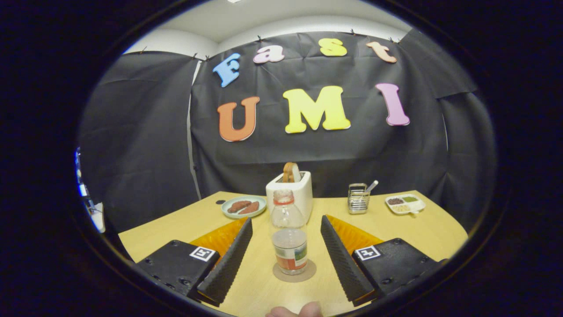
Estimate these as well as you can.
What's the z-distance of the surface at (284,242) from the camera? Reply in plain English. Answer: The depth is 172 millimetres.
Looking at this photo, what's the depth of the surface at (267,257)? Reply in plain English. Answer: That's 278 millimetres.
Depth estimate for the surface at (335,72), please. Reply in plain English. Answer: It's roughly 633 millimetres from the lens.
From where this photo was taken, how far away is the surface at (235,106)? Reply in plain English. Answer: About 832 millimetres from the camera.
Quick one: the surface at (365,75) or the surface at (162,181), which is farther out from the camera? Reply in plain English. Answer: I'd go with the surface at (162,181).
